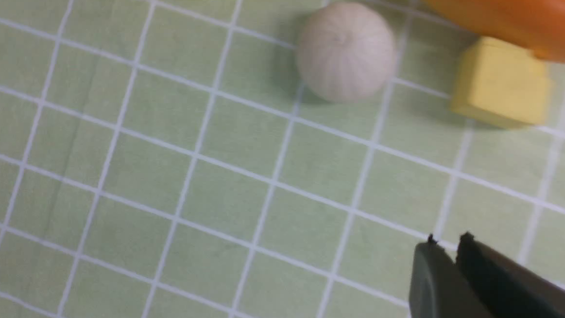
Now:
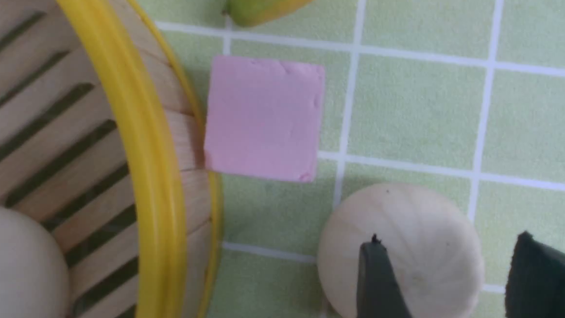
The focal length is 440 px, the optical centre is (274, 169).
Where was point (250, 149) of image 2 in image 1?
out of view
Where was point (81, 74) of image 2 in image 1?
out of view
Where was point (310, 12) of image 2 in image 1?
out of view
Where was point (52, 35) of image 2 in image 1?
out of view
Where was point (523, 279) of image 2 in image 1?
on the gripper
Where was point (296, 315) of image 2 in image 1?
out of view
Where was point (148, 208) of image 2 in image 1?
out of view
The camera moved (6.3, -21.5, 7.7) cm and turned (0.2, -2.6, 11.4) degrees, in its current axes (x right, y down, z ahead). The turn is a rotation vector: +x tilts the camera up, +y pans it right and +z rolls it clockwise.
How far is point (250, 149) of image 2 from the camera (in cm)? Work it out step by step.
In image 1: out of view, so can't triangulate
Estimated depth ≈ 14.0 cm
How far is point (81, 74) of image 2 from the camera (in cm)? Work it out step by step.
In image 1: out of view, so can't triangulate
Estimated depth ≈ 15.4 cm
